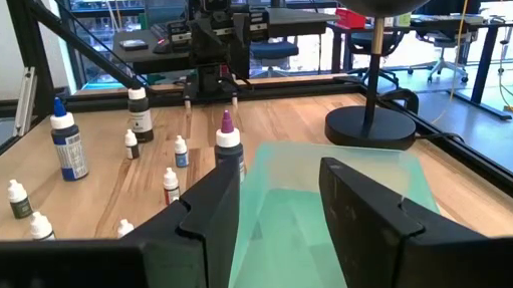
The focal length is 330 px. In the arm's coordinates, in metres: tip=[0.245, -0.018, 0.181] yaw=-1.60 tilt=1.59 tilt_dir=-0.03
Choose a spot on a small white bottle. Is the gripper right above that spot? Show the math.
Small white bottle: pixel (42, 233)
Spot straight below the gripper: below the picture
Gap right in the picture ≈ -0.230 m
Gap up in the picture ≈ 0.170 m
Picture right, in the arm's axes = (cos(yaw), sin(yaw)) = (cos(-1.60), sin(-1.60)) = (-0.029, -1.000)
Picture up, in the arm's axes = (-sin(yaw), cos(yaw)) = (1.000, -0.029)
Move = gap right × picture right + gap up × picture up = -0.230 × (-0.029, -1.000) + 0.170 × (1.000, -0.029) = (0.177, 0.225) m
New position = tip + move = (0.245, -0.018) + (0.177, 0.225) = (0.422, 0.207) m
Distance to move = √(0.177² + 0.225²) = 0.286 m
Lined up (within 0.02 m)? 0.286 ≥ 0.02, so no
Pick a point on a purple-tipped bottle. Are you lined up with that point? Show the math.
Purple-tipped bottle: pixel (228, 149)
Spot straight below the gripper: below the picture
Gap right in the picture ≈ -0.043 m
Gap up in the picture ≈ 0.239 m
Picture right, in the arm's axes = (cos(yaw), sin(yaw)) = (cos(-1.60), sin(-1.60)) = (-0.029, -1.000)
Picture up, in the arm's axes = (-sin(yaw), cos(yaw)) = (1.000, -0.029)
Move = gap right × picture right + gap up × picture up = -0.043 × (-0.029, -1.000) + 0.239 × (1.000, -0.029) = (0.240, 0.036) m
New position = tip + move = (0.245, -0.018) + (0.240, 0.036) = (0.485, 0.018) m
Distance to move = √(0.240² + 0.036²) = 0.243 m
Lined up (within 0.02 m)? 0.243 ≥ 0.02, so no
